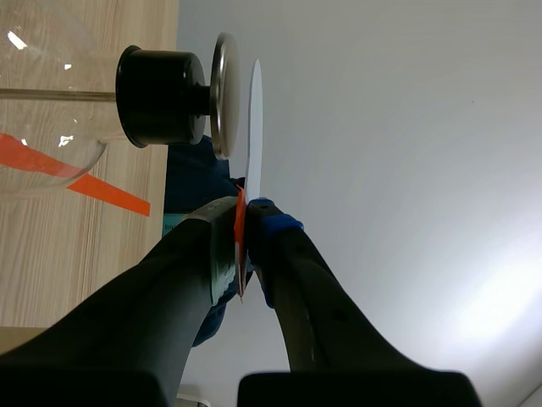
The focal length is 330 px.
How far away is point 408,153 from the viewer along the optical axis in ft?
3.227

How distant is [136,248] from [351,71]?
0.702 m

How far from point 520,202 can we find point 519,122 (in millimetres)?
285

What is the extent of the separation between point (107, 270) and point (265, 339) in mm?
1326

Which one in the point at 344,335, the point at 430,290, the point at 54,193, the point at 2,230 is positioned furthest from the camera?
the point at 430,290

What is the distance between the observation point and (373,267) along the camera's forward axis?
1251 millimetres

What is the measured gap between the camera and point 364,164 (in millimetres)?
1006

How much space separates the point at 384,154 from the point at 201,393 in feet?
5.347

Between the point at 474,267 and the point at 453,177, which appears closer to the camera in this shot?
the point at 453,177

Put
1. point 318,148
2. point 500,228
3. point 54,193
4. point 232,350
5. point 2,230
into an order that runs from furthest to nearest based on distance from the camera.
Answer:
point 232,350 → point 500,228 → point 318,148 → point 54,193 → point 2,230

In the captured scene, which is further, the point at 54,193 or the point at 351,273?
the point at 351,273

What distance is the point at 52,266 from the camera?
255 mm

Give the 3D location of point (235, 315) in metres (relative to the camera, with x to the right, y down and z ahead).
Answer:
(-0.176, 0.493, 1.437)

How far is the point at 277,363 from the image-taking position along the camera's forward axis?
164.5 centimetres

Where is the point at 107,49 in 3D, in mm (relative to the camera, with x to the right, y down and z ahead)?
(-173, -156, 336)

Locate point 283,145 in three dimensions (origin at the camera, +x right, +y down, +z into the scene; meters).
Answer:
(0.020, -0.165, 0.975)

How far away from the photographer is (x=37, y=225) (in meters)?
0.237

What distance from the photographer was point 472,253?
1.192m

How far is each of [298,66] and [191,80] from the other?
792 millimetres

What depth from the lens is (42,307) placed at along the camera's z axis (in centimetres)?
24.3

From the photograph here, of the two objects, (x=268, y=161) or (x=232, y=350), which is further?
(x=232, y=350)

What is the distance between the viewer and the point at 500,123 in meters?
0.926

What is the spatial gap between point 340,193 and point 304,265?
3.300 ft
